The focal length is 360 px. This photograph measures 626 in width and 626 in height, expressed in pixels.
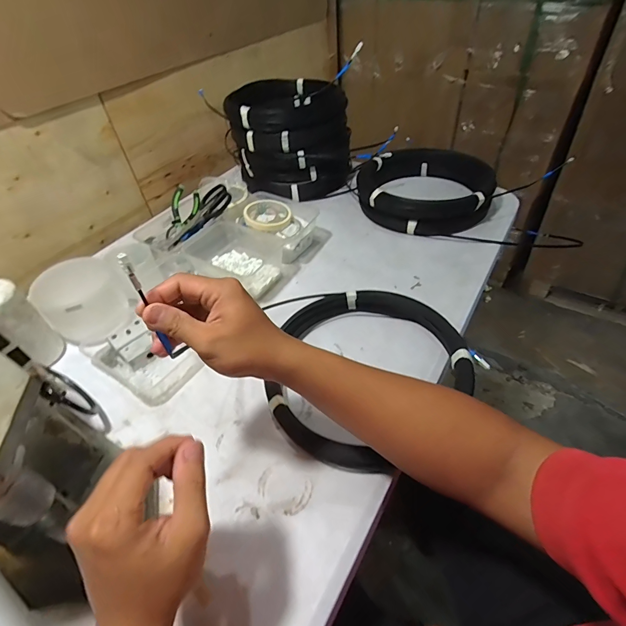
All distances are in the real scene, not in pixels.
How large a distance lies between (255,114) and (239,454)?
26.86 inches

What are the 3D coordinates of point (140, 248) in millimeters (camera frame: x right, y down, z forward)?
(-319, -119, 668)

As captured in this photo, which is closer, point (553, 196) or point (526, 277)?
point (553, 196)

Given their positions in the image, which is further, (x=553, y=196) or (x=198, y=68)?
(x=553, y=196)

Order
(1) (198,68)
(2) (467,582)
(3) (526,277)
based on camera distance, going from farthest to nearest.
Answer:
(3) (526,277) > (1) (198,68) > (2) (467,582)

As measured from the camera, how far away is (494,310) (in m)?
1.397

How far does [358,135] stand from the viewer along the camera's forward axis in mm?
1542

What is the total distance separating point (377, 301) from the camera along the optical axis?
577 mm

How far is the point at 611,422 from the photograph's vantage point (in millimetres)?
1134

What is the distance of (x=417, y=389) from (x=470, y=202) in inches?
19.23

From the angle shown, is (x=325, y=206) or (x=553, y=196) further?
(x=553, y=196)

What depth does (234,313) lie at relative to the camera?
1.009 ft

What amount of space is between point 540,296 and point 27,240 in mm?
1744

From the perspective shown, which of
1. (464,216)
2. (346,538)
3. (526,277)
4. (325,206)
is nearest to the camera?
(346,538)

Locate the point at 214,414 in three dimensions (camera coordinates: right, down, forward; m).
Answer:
(-0.137, 0.142, 0.504)

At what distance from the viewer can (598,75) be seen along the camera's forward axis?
1.004 metres

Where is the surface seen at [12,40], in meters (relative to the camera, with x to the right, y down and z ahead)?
(-0.535, -0.486, 0.642)

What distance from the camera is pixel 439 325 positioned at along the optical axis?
53.3 centimetres

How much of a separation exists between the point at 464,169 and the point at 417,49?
69.7 cm

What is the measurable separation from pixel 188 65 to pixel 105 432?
0.933 metres

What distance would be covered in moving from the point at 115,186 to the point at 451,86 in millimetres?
1089

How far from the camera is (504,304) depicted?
142.1 centimetres

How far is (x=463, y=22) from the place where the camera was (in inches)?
42.74
